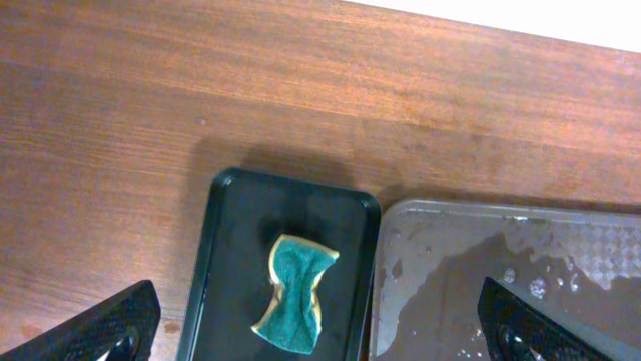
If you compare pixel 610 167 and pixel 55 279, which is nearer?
pixel 55 279

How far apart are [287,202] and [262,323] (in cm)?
13.7

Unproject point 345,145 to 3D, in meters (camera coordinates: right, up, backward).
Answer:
(0.030, 0.044, -0.404)

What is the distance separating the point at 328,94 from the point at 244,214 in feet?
0.586

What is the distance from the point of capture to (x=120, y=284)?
14.65 inches

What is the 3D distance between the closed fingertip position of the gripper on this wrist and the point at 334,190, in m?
0.292

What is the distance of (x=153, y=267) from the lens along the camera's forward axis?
37.6 cm

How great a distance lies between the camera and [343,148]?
1.324 feet

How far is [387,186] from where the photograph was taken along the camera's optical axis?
15.90 inches

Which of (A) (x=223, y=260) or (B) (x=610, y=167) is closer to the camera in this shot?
(A) (x=223, y=260)

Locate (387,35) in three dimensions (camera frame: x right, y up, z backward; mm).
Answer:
(86, 189, -421)

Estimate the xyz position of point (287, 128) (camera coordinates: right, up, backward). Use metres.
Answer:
(-0.041, 0.064, -0.401)

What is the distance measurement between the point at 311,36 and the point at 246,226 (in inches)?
9.86

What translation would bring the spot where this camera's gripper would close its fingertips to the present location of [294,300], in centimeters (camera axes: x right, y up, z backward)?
(-2.7, -9.5, -25.6)

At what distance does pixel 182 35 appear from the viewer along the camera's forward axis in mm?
400

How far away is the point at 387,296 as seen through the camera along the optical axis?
391mm

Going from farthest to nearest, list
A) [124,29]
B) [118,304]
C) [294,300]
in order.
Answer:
[124,29] > [294,300] > [118,304]

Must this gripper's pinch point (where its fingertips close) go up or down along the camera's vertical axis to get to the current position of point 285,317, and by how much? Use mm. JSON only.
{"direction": "down", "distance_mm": 113}

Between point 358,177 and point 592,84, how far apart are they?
35.0 cm

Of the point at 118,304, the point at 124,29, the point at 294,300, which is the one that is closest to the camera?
the point at 118,304

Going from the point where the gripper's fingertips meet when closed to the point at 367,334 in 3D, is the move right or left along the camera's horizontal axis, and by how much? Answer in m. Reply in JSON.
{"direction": "right", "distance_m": 0.056}

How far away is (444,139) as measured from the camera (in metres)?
0.415

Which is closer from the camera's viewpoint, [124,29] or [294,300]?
[294,300]

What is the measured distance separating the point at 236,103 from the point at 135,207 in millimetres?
171

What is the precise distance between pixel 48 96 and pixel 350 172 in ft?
1.219

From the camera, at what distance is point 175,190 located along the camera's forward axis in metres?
0.385

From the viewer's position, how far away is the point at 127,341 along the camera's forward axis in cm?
8.3
